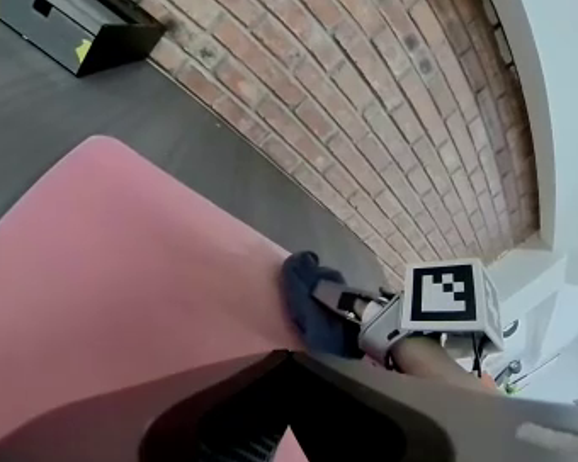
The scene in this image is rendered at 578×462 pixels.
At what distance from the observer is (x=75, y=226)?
0.530ft

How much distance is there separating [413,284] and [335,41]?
0.53 metres

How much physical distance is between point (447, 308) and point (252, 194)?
1.120 ft

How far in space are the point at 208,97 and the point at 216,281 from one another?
45.2cm

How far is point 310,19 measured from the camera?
439 millimetres

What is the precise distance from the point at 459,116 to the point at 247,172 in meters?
0.61

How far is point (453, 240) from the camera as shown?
3.070ft

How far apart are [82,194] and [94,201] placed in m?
0.01

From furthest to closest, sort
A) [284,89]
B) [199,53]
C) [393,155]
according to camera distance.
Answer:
1. [393,155]
2. [284,89]
3. [199,53]

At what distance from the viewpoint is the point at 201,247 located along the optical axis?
0.26 meters

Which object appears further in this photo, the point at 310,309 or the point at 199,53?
the point at 199,53

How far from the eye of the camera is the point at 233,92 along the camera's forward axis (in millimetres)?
519

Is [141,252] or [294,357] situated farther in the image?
[141,252]

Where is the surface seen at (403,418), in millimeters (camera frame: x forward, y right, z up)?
(55, 30, -49)

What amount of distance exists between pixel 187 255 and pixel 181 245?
0.041 feet

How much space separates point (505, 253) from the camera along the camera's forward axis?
106.7cm

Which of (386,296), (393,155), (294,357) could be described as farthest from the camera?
(393,155)

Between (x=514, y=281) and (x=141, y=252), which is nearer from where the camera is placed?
(x=141, y=252)

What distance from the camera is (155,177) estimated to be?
0.880 feet

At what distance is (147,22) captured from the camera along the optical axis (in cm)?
33.7

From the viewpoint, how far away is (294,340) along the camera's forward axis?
282 mm

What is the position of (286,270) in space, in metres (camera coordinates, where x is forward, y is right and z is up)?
(0.328, -0.003, -0.052)

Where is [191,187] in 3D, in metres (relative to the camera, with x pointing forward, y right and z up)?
(0.311, -0.124, 0.055)
